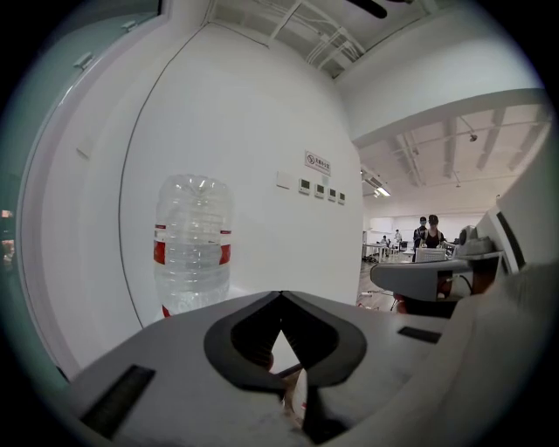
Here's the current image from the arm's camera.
Of the spot at pixel x=173, y=161 and the bottle at x=192, y=244, the camera is closer to the bottle at x=192, y=244.
The spot at pixel x=307, y=127 sits 0.884 metres from the camera.
Between the spot at pixel x=354, y=250 and the spot at pixel x=213, y=271, the lens is nearest to the spot at pixel x=213, y=271.
